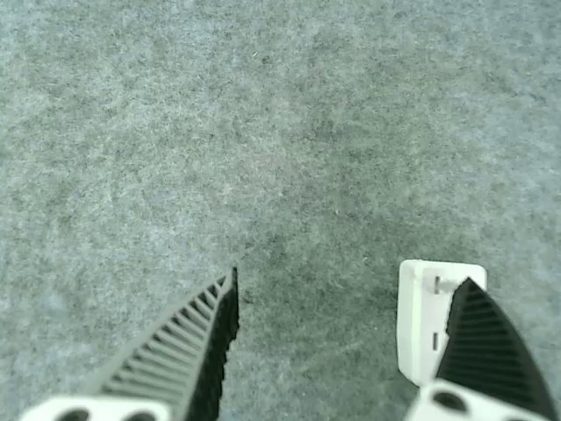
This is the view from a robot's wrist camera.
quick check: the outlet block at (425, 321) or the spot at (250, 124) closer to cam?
The outlet block at (425, 321)
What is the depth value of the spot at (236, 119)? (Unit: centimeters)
17.8 centimeters
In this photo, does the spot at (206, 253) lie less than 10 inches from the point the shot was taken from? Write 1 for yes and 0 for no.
1
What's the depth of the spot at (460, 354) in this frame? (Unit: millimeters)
88 millimeters
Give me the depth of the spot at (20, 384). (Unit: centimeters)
15.0 centimeters
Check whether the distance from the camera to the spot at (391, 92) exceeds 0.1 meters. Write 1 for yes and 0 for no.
1
